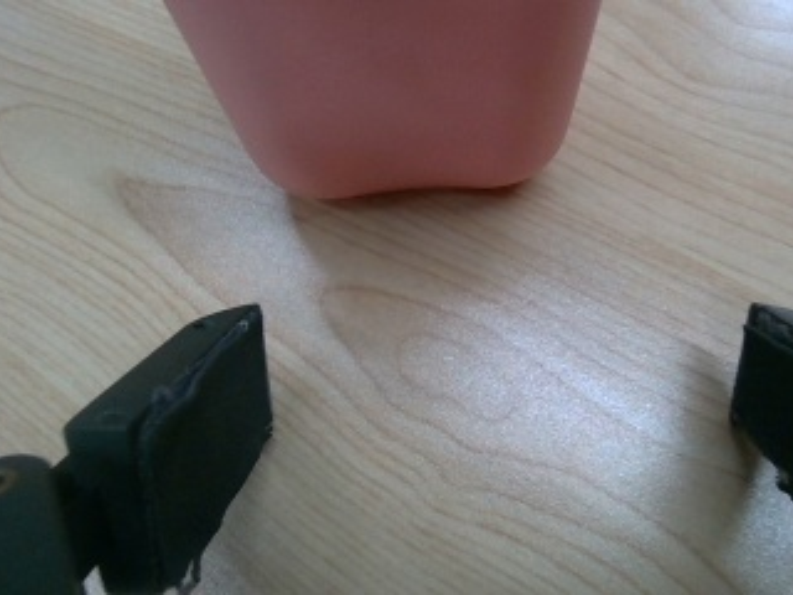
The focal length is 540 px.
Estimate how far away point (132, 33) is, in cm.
14.3
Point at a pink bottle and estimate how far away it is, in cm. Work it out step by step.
Position in the image: (385, 92)
Edges: (221, 99), (573, 99)
Size in pixels = 573 - 221 = 352 px
Physical size ≈ 6.0 cm
Depth = focal length × physical size / size in pixels = 540 × 6.0 / 352 = 9.2 cm
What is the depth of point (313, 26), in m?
0.075
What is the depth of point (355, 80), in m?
0.085
